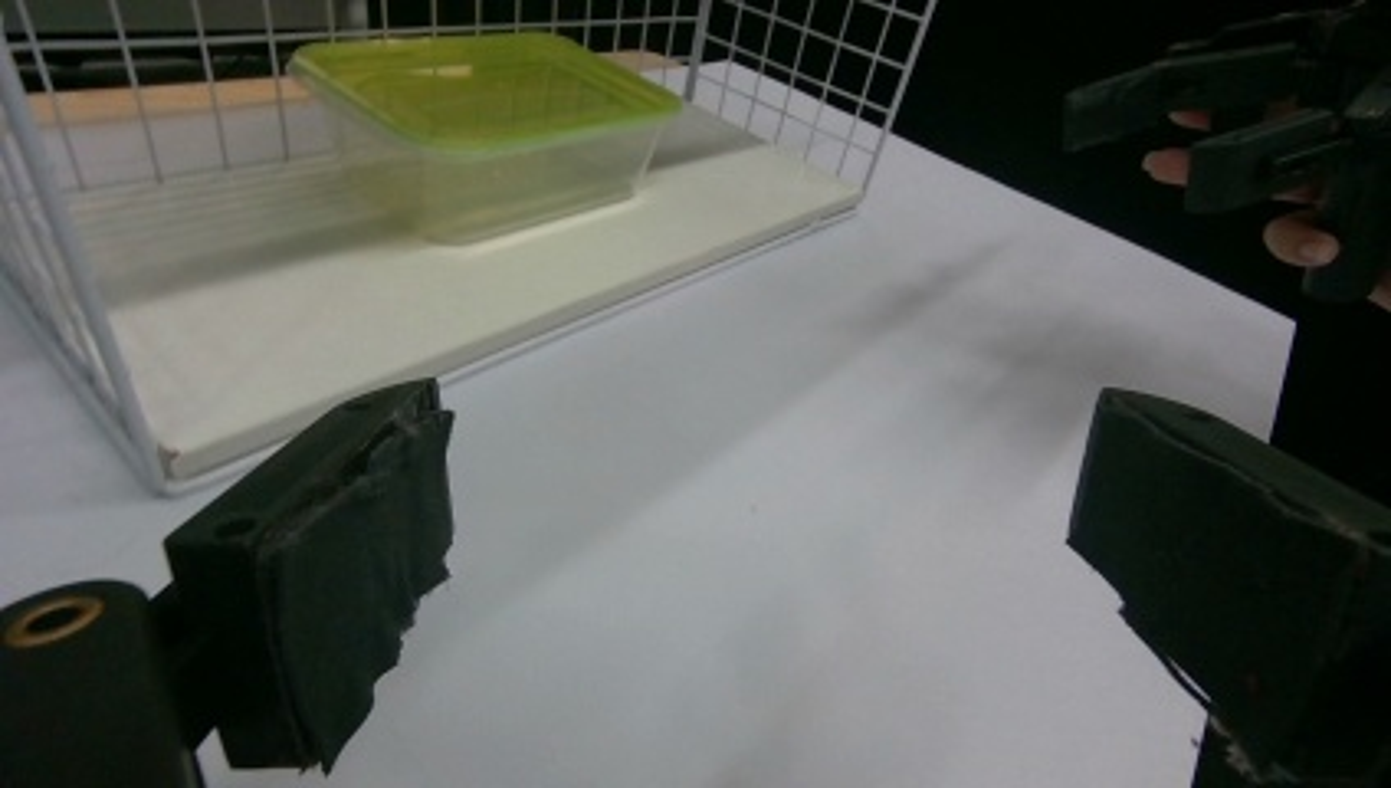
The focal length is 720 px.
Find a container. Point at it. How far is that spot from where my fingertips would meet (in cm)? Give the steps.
Where the fingertips would meet: pixel (756, 441), depth ~ 11.4 cm
Container: pixel (480, 136), depth ~ 27.0 cm
Forward = object depth - fingertip depth = 27.0 - 11.4 = 15.6 cm
Right of the fingertips ~ -9.1 cm
Down from the fingertips ~ -10.6 cm
Distance = sqrt(forward**2 + right**2 + down**2) = sqrt(15.6**2 + (-9.1)**2 + (-10.6)**2) = 20.9 cm
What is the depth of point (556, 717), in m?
0.175
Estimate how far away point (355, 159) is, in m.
0.308
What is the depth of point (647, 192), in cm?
38.4
